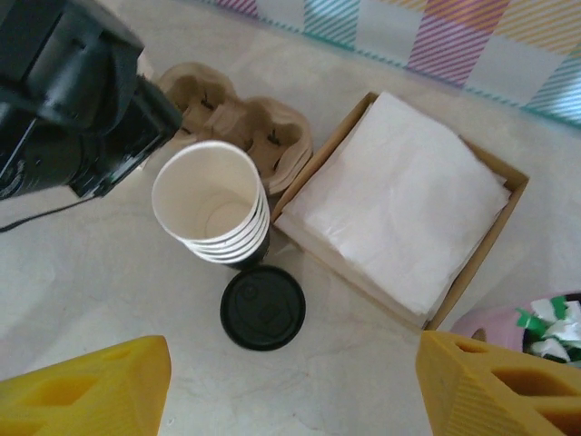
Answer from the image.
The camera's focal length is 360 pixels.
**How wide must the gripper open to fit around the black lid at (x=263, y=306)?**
My estimate is 8.6 centimeters.

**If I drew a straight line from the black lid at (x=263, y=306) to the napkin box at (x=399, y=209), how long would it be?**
~18.4 centimeters

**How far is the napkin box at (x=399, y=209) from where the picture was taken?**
Its depth is about 39.9 centimeters.

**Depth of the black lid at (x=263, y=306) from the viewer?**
Around 35.9 centimeters.

